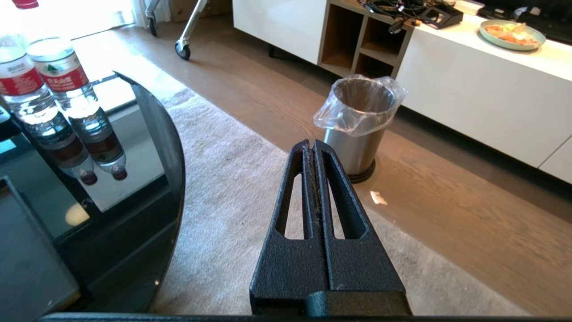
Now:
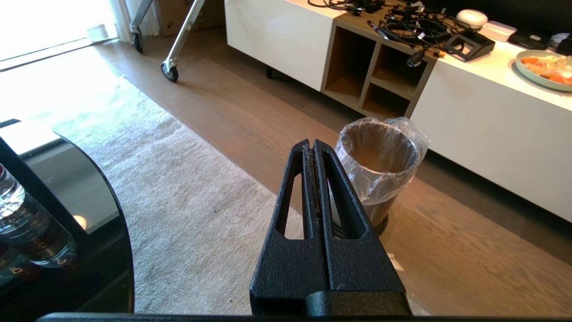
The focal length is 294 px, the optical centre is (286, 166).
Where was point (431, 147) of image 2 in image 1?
[413, 107]
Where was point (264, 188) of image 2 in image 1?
[268, 143]
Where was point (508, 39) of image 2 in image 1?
[477, 13]
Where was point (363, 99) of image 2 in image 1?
[354, 68]
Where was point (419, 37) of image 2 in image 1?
[399, 10]
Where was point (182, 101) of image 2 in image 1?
[194, 75]
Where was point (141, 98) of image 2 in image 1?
[158, 72]
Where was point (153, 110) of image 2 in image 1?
[169, 82]
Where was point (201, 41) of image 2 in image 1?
[209, 26]
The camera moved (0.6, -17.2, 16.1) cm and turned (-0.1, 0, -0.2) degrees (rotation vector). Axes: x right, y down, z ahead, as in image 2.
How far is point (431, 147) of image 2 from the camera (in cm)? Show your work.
Same point in image 1: (413, 107)
Lens distortion: small
With the camera's turn undone = (413, 107) rotated by (0.1, 0, 0.2) degrees = (413, 107)
Shift in y = 107 - 147 = -40 px
Pixels from centre = 107 - 166 = -59 px
Depth = (focal length * move down - pixels from centre * move ahead) / shift = (294 * (-17.2) - (-59) * 16.1) / (-40) = (-5056.8 - (-949.9)) / (-40) = -4106.9 / (-40) = 102.7 cm
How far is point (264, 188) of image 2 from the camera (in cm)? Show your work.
Same point in image 1: (268, 143)
Lens distortion: small
With the camera's turn undone = (268, 143) rotated by (0.1, 0, 0.2) degrees = (268, 142)
Shift in y = 142 - 188 = -46 px
Pixels from centre = 142 - 166 = -24 px
Depth = (focal length * move down - pixels from centre * move ahead) / shift = (294 * (-17.2) - (-24) * 16.1) / (-46) = (-5056.8 - (-386.4)) / (-46) = -4670.4 / (-46) = 101.5 cm
